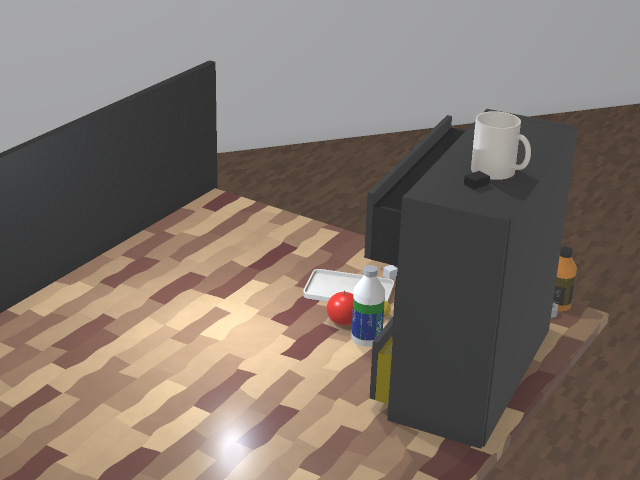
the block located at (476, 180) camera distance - 2.1 metres
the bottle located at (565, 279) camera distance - 2.6 metres
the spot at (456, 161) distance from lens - 2.2 metres
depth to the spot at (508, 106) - 6.2 metres
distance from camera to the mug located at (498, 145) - 2.1 metres
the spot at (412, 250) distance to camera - 2.1 metres
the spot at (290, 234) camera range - 3.0 metres
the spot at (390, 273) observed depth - 2.8 metres
